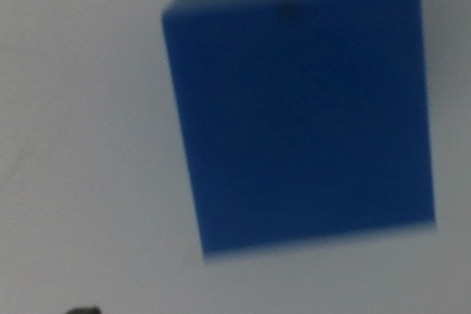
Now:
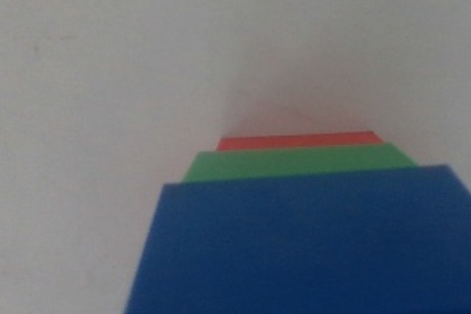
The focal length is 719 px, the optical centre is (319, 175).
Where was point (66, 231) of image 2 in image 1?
out of view
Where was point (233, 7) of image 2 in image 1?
out of view
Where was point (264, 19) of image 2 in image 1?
out of view
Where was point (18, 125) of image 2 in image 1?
out of view
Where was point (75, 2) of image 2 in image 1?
out of view
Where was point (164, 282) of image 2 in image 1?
on the gripper
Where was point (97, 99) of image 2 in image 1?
out of view
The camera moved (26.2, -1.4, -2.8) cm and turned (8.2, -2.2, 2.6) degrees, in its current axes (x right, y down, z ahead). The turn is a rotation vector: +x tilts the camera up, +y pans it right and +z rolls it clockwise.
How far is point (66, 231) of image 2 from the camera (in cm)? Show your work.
In image 1: out of view, so can't triangulate
Estimated depth: about 23.0 cm
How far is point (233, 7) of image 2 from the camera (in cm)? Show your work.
In image 1: out of view, so can't triangulate
Estimated depth: about 22.3 cm
